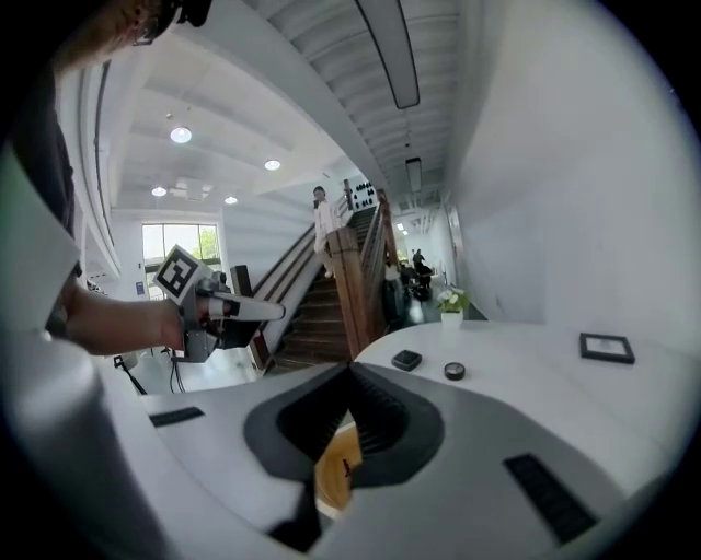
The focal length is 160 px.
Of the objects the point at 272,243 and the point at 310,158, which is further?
the point at 310,158

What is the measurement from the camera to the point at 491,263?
1509mm

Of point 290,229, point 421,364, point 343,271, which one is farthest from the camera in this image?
point 290,229

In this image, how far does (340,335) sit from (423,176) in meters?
3.380

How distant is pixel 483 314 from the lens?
191.5 cm

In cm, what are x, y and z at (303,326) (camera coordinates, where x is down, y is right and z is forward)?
(61.4, -66.1, 213.1)

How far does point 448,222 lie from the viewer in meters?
3.438

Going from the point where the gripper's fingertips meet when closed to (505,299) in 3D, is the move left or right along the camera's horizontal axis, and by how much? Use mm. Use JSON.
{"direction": "right", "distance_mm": 1472}

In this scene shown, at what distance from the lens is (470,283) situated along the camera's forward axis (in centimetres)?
246.7

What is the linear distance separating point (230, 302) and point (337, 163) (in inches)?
270.04

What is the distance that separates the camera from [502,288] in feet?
4.289

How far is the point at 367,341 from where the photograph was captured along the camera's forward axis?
3.796 ft

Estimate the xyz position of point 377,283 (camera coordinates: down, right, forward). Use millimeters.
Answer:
(33, 301, 2009)

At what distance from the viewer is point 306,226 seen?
314.7cm

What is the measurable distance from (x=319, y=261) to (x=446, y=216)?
124.46 inches

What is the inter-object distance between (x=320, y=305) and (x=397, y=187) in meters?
3.027

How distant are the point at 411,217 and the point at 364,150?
9.172ft

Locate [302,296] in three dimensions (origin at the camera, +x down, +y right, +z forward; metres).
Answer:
(0.259, -0.819, 2.623)

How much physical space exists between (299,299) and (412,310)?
83.70 inches

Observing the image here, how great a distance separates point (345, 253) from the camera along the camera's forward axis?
3.584 ft

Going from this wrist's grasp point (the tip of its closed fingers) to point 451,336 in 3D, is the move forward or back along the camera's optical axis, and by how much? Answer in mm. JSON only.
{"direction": "forward", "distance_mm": 390}

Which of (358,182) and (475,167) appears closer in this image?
(475,167)

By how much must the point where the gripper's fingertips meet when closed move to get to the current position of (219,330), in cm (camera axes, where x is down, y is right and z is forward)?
(3.0, -21.6, 11.9)

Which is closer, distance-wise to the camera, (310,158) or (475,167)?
(475,167)

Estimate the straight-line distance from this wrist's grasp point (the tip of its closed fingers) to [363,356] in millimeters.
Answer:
454

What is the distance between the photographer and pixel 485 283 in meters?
1.752

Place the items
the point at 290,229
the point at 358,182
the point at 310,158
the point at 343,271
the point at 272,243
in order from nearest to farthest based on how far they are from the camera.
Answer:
the point at 343,271 → the point at 272,243 → the point at 290,229 → the point at 310,158 → the point at 358,182
